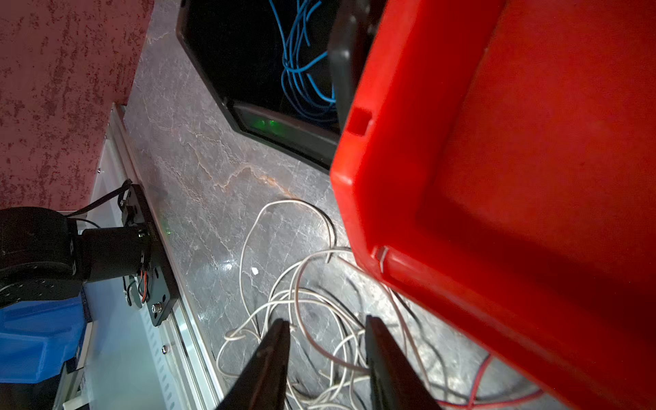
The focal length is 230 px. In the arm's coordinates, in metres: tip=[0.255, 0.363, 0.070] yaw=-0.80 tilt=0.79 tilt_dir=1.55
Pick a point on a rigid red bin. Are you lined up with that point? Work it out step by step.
Rigid red bin: pixel (493, 174)
Where the gripper would land if lowered straight down: (378, 295)
Gap right in the picture ≈ 0.059 m
Gap up in the picture ≈ 0.062 m
Picture right, in the arm's axes = (cos(yaw), sin(yaw)) = (cos(-0.80), sin(-0.80)) = (0.697, -0.717)
Picture up, in the arm's axes = (-sin(yaw), cos(yaw)) = (0.717, 0.697)
Move = gap right · picture right + gap up · picture up = 0.059 · (0.697, -0.717) + 0.062 · (0.717, 0.697) = (0.086, 0.001) m
Target = tip + move = (0.255, 0.363) + (0.086, 0.001) = (0.341, 0.364) m
Distance to move = √(0.086² + 0.001²) = 0.086 m
Lined up (within 0.02 m)? 0.086 ≥ 0.02, so no
